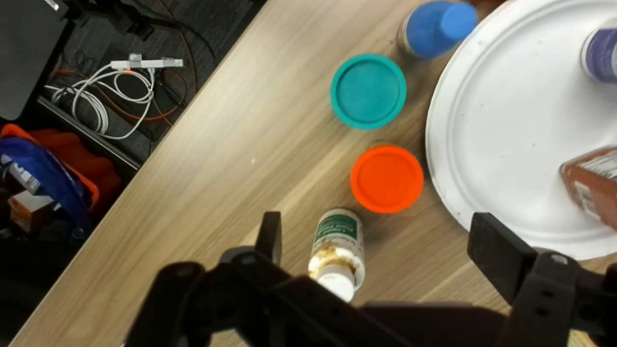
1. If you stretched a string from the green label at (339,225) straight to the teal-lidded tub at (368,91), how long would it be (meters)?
0.109 m
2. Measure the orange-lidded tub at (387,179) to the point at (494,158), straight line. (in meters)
0.103 m
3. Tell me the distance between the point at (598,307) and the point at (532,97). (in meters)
0.209 m
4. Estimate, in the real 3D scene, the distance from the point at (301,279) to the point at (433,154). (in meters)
0.214 m
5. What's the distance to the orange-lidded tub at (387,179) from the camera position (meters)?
0.258 m
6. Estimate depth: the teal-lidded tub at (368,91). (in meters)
0.242 m
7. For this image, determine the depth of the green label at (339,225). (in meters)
0.286 m
